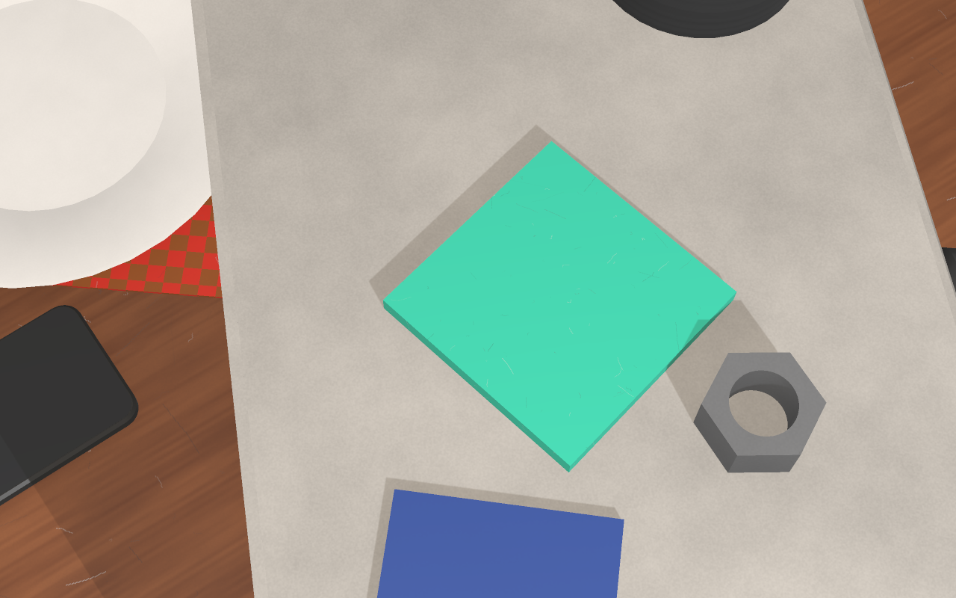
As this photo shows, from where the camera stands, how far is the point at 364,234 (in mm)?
487

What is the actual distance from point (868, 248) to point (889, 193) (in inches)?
0.86

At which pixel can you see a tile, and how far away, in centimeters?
[559,303], 47.1 centimeters

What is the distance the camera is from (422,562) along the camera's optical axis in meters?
0.441

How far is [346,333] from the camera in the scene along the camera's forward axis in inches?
18.64

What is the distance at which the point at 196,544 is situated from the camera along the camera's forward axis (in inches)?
28.14

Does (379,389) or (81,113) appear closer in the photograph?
(379,389)

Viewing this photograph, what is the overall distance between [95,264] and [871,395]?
42.5cm

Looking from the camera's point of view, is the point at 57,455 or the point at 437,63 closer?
the point at 437,63

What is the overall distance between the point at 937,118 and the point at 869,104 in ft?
1.070

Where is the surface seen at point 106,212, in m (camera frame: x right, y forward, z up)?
(-0.189, 0.772, 0.044)

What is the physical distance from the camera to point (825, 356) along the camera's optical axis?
472 millimetres

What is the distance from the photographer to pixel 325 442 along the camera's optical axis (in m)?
0.459

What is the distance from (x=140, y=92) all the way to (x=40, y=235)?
3.81 inches

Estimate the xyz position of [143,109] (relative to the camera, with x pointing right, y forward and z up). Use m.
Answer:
(-0.177, 0.803, 0.100)

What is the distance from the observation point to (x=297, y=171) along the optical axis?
19.54 inches

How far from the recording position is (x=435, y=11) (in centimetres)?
52.2

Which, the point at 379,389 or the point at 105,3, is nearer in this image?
the point at 379,389
